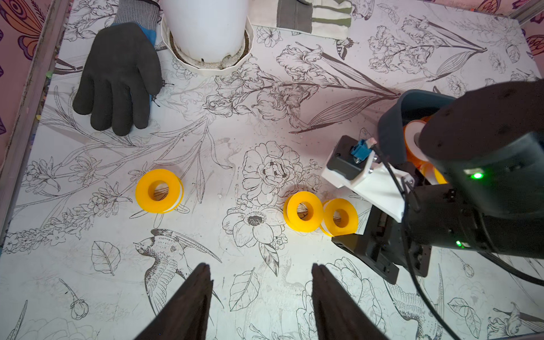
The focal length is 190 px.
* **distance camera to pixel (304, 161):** 34.1cm.
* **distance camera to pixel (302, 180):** 33.1cm.
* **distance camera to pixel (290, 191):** 32.3cm.
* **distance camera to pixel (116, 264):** 26.2cm.
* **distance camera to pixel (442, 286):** 32.5cm.
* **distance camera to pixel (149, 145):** 30.7cm.
